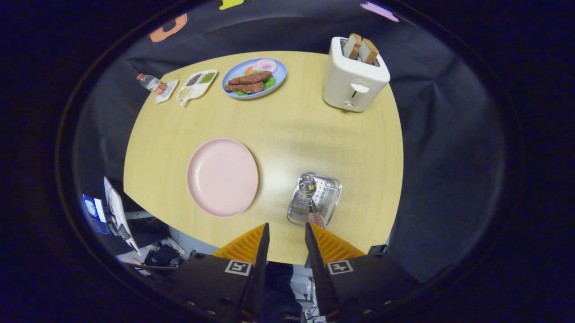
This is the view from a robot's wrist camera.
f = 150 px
direct distance the counter at pixel (x=314, y=139)–point (x=237, y=186): 8.9 inches
point (x=200, y=128)/point (x=344, y=92) closer to camera: Point (x=344, y=92)
distance between point (x=275, y=134) and point (x=237, y=261): 12.7 inches
